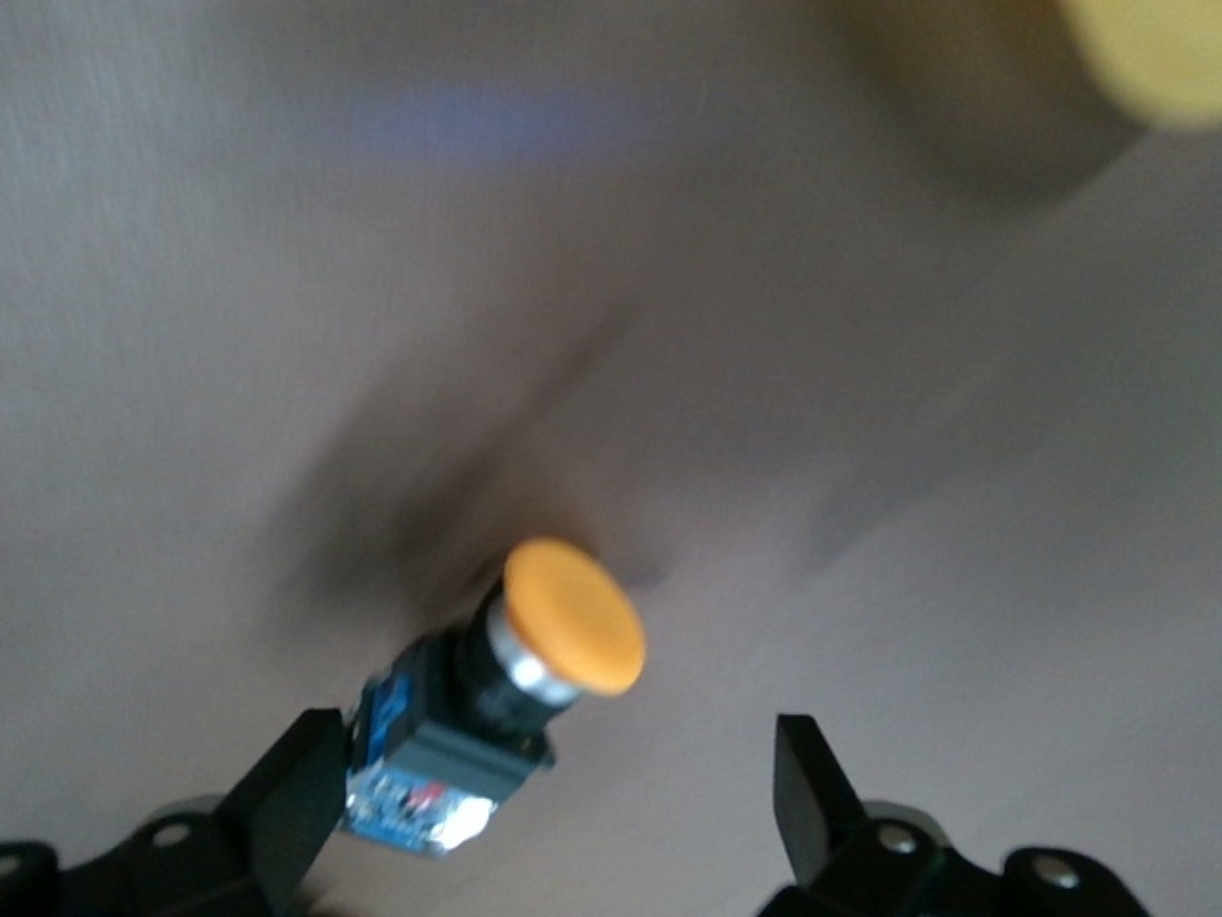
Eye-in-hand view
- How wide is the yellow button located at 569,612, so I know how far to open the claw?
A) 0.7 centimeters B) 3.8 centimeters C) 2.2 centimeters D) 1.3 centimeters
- B
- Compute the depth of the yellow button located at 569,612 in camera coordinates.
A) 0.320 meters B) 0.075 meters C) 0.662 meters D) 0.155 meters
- D
